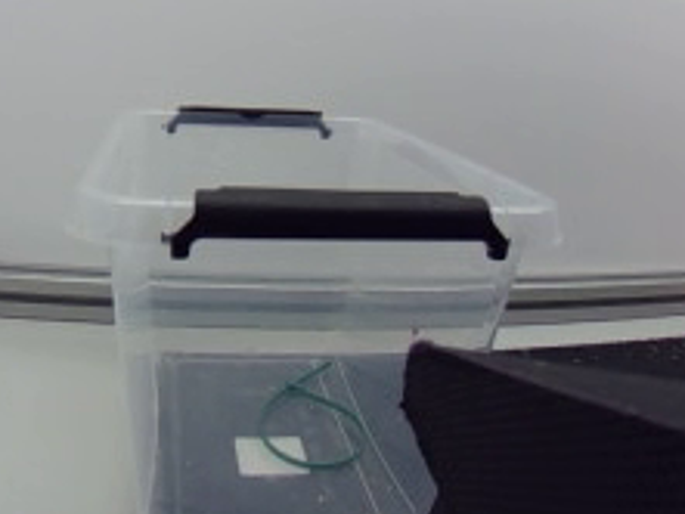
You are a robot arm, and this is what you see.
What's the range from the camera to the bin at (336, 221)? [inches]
Around 9.3 in.
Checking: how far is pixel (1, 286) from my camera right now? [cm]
That's 55.6 cm.
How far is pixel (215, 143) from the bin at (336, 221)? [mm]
Best guess: 278 mm.
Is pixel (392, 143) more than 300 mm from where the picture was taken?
yes
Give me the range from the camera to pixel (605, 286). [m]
Looks like 0.695 m.
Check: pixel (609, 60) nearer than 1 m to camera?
yes
